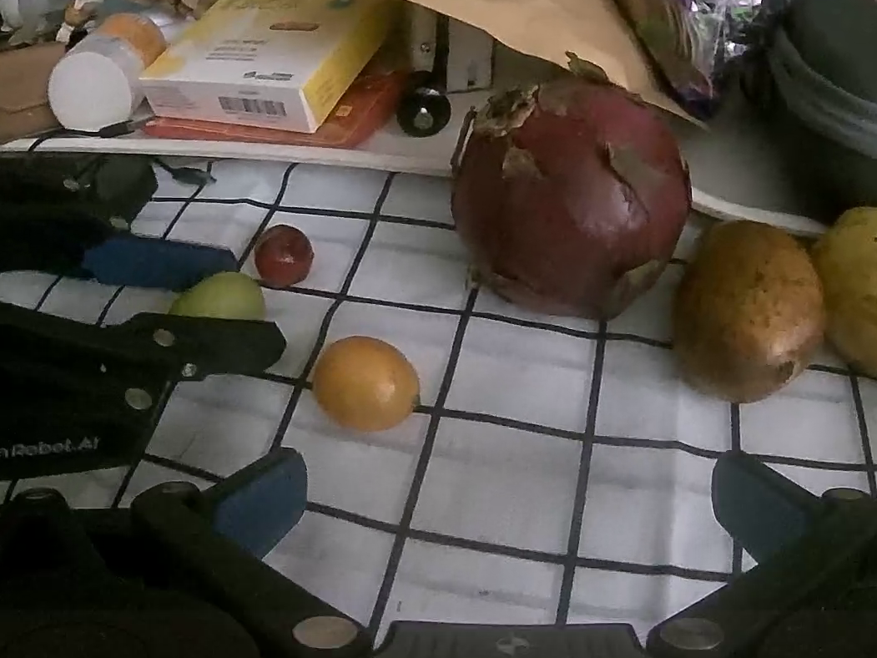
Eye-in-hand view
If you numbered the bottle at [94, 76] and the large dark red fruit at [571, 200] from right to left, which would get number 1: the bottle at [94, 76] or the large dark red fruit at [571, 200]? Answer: the large dark red fruit
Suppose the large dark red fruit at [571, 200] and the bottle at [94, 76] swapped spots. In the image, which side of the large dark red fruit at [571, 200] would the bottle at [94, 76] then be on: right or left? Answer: right
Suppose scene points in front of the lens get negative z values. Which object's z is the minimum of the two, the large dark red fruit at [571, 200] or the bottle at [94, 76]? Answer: the bottle
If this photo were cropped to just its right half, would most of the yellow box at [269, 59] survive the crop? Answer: no
